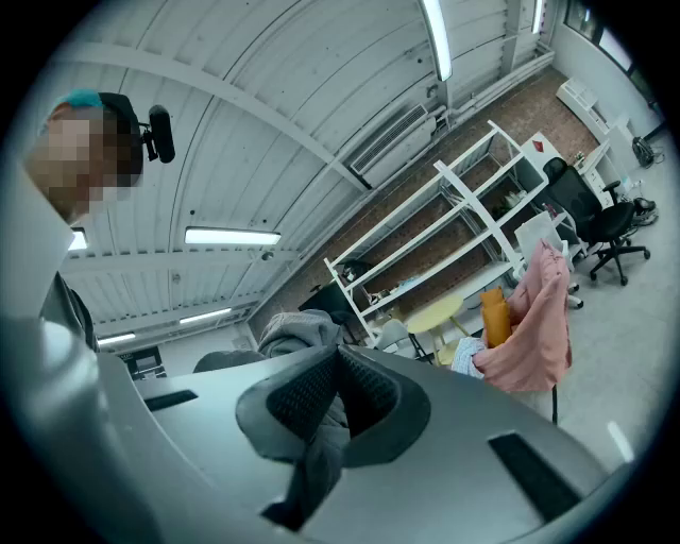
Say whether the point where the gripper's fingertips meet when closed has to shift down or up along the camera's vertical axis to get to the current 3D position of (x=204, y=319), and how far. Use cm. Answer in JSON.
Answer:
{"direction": "down", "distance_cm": 140.8}

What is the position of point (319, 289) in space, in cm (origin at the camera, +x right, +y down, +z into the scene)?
(-41.3, 35.0, 310.3)

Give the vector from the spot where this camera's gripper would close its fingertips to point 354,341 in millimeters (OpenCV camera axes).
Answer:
(268, 1261, 2761)

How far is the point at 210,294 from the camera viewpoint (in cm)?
326.7

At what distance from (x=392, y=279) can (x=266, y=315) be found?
4.177 meters

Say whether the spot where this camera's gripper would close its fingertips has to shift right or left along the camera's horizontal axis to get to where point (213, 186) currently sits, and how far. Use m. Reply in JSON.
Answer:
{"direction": "left", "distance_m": 1.419}

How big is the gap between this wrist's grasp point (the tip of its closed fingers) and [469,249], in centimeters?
208.5

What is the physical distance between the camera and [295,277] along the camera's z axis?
3.974 metres

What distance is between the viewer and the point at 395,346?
224.8 centimetres

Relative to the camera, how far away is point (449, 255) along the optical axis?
6.620 feet

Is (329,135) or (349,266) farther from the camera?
(349,266)

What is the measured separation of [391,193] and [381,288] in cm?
169.3

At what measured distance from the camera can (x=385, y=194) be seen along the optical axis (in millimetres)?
2647

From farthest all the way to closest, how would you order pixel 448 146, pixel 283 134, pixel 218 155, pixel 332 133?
pixel 448 146 > pixel 332 133 > pixel 283 134 > pixel 218 155

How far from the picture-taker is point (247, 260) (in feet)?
8.927

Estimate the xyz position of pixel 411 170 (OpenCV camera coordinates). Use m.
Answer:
(1.219, -1.733, 2.351)

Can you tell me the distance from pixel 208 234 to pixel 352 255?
205.4 cm

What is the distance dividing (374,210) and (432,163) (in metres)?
1.312

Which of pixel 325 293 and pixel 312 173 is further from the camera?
pixel 325 293

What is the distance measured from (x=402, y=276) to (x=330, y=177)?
6.565ft

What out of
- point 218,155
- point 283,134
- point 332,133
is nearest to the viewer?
point 218,155

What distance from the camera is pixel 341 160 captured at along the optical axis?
6.850ft

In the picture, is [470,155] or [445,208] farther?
[445,208]

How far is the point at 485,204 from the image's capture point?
181.0 cm

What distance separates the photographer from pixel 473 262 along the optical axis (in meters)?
2.014

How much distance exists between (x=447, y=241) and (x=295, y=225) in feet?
8.743

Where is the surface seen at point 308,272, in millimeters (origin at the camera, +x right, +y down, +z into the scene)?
(-748, 21, 3735)
